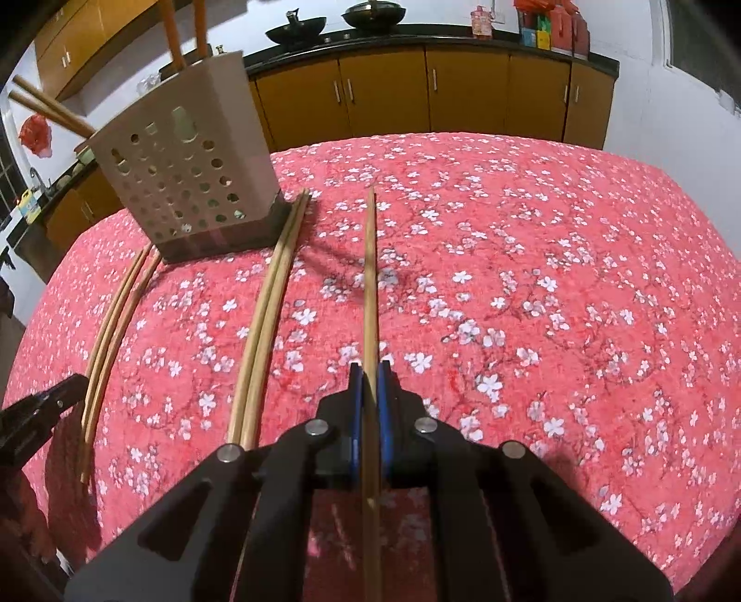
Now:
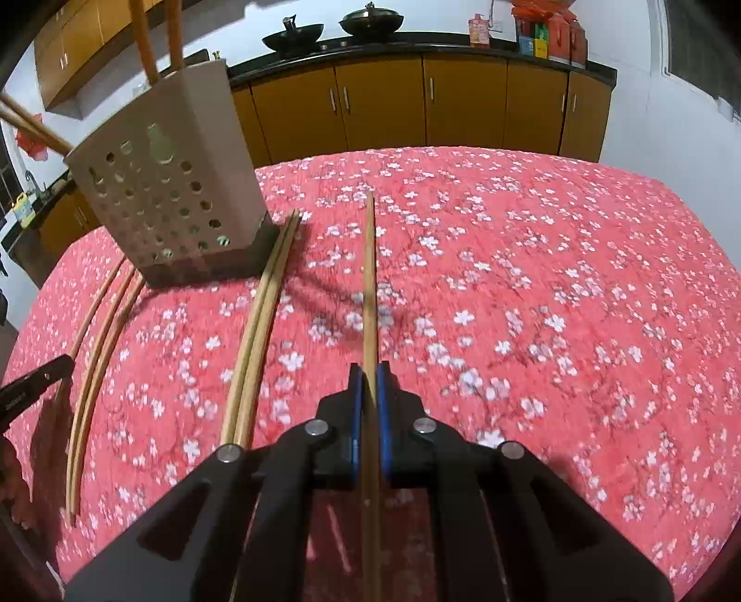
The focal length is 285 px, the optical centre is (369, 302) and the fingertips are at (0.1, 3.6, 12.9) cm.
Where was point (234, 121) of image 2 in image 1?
[251, 106]
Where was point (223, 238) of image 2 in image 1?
[239, 213]
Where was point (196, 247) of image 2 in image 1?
[214, 221]
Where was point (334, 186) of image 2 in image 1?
[341, 168]
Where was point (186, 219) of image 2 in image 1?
[206, 194]
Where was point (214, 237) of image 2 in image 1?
[231, 210]
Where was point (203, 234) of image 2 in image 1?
[221, 207]
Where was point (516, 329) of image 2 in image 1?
[510, 288]
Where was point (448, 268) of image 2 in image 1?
[448, 236]
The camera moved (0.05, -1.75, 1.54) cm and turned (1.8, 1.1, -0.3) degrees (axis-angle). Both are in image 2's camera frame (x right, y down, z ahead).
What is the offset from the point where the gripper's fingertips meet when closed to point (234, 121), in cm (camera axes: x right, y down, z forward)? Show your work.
Match in image 1: (251, 106)
Lens distortion: too large to triangulate
Depth ≈ 13.7 cm
Right of the camera ≈ -8.5 cm
Down from the camera ≈ -11.3 cm
Offset = (right, down, depth) − fingertips = (-8.5, -11.3, 13.7) − (0.1, 3.6, 12.9) = (-8.6, -14.9, 0.8) cm
Between the fingers? no
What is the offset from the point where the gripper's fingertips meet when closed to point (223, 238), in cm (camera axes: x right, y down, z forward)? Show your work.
Match in image 1: (239, 213)
Lens distortion: too large to triangulate
Depth ≈ 16.6 cm
Right of the camera ≈ -9.6 cm
Down from the camera ≈ -4.2 cm
Offset = (right, down, depth) − fingertips = (-9.6, -4.2, 16.6) − (0.1, 3.6, 12.9) = (-9.7, -7.8, 3.7) cm
Between the fingers? no
